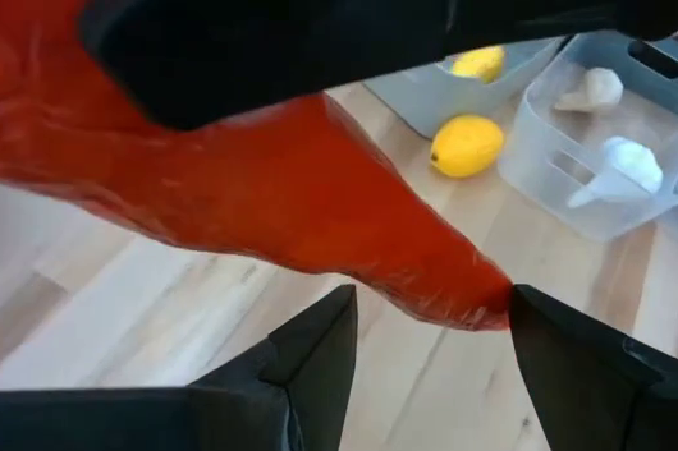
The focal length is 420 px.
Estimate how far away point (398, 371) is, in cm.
27.8
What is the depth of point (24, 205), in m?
0.285
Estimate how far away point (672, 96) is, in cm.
43.4
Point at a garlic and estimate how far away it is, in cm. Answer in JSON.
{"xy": [598, 95], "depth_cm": 39.7}
